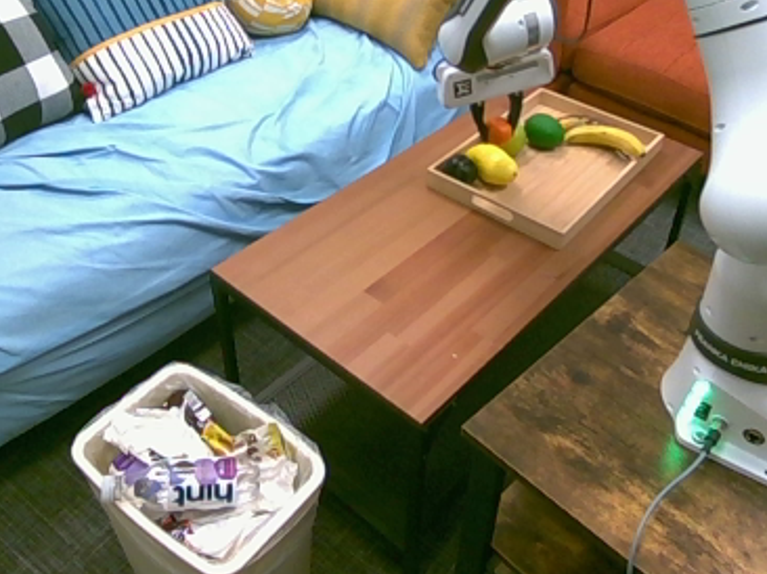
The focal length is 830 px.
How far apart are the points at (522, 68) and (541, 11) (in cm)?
18.9
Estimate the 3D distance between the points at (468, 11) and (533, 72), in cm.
28.2
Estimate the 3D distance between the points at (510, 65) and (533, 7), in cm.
18.2
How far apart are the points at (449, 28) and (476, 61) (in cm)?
6.4
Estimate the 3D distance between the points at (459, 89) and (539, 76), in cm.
14.0
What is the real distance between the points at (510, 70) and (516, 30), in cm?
19.1
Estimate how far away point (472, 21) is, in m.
1.15
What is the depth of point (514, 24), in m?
1.19
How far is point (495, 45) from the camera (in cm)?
117.7
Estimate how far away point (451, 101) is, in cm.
138.2
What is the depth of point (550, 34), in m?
1.22
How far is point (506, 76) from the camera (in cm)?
138.0
